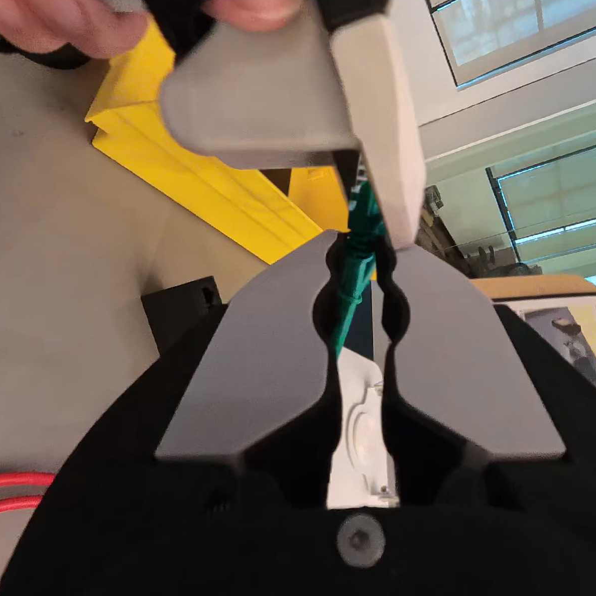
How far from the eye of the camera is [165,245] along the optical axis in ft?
1.185

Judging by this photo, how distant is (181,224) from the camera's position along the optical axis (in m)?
0.378

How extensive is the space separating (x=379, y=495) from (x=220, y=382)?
0.535m

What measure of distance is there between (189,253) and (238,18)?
0.997 feet

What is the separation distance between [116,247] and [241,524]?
30.4 centimetres

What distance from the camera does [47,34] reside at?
119 mm

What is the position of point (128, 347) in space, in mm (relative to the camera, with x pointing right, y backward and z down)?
(-117, -321, 32)

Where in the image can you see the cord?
(354, 277)

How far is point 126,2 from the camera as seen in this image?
115 millimetres

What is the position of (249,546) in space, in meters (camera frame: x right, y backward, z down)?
(-0.005, -0.055, 0.030)

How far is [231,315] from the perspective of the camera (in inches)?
3.81

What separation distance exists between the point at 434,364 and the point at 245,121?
70mm

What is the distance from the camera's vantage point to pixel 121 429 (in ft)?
0.250

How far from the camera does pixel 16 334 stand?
0.877 feet

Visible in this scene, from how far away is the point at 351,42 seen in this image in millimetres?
82
